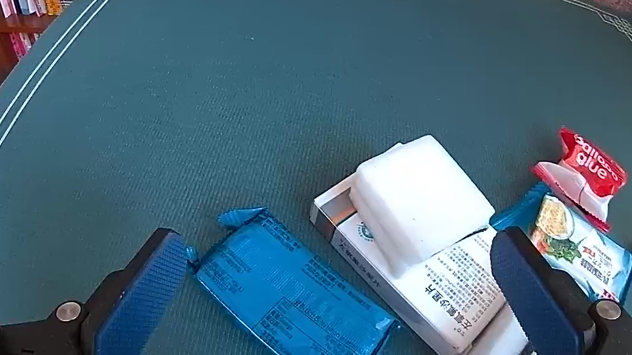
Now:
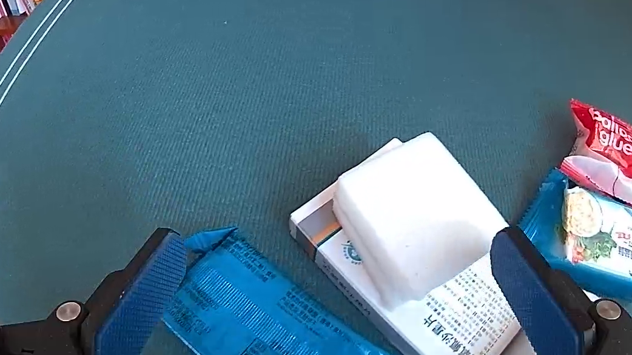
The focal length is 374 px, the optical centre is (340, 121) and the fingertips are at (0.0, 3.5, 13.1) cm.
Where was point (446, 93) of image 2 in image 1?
[440, 111]
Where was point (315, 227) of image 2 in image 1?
[334, 211]
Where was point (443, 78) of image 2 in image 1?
[439, 98]
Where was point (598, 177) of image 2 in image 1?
[566, 184]
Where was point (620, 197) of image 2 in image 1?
[590, 208]
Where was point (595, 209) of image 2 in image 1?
[569, 220]
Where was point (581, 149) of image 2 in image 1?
[559, 165]
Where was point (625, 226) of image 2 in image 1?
[592, 244]
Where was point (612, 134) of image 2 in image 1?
[589, 157]
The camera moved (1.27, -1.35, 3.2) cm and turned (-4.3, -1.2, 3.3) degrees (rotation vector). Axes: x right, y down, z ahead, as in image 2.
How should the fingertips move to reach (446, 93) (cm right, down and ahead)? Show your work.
Match in image 1: (440, 111)
Lens distortion: small
Corrected for the turn = (440, 111) rotated by (4.3, 1.2, -3.3) degrees = (447, 77)
Disparity in y = 77 - 93 = -16 px
Pixels from centre = 77 - 121 = -44 px
Depth = (focal length * move down - pixels from centre * move ahead) / disparity = (374 * (-1.35) - (-44) * 3.2) / (-16) = (-504.9 - (-140.8)) / (-16) = -364.1 / (-16) = 22.8 cm
Right of the camera ~ 6.6 cm
Down from the camera ~ -1.8 cm
Offset = (right, down, depth) - fingertips = (6.6, -1.8, 22.8) - (0.0, 3.5, 13.1) = (6.6, -5.3, 9.7) cm
Between the fingers? no
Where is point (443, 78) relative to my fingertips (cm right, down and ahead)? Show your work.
Match in image 1: (439, 98)
Lens distortion: too large to triangulate
Depth ~ 23.3 cm
Right of the camera ~ 6.6 cm
Down from the camera ~ -2.8 cm
Offset = (right, down, depth) - fingertips = (6.6, -2.8, 23.3) - (0.0, 3.5, 13.1) = (6.6, -6.3, 10.2) cm
Between the fingers? no
